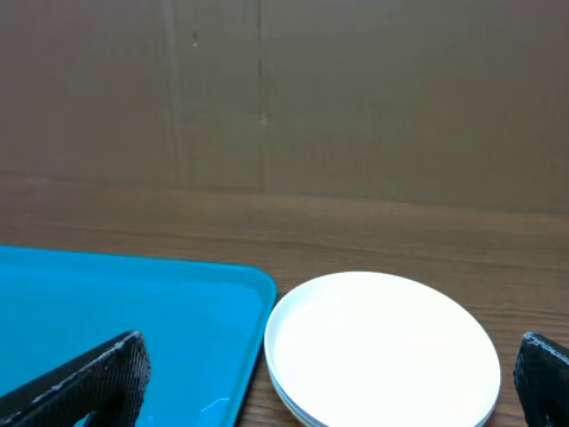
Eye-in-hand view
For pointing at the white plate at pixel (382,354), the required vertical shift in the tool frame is down.
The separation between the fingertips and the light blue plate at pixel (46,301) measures 0.41 m.
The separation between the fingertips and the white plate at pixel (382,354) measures 0.26 m.
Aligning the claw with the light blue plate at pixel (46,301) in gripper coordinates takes 0.29 m left and 0.17 m down.
